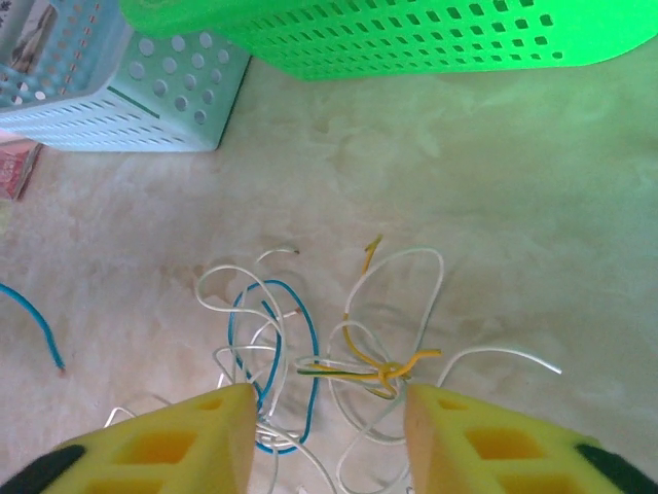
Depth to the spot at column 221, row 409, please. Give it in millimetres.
77

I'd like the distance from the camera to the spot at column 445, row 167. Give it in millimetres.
179

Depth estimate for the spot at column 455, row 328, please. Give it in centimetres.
15.7

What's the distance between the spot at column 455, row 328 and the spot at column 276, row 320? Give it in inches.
3.6

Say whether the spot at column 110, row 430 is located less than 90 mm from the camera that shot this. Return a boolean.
True

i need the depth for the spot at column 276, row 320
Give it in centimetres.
20.6

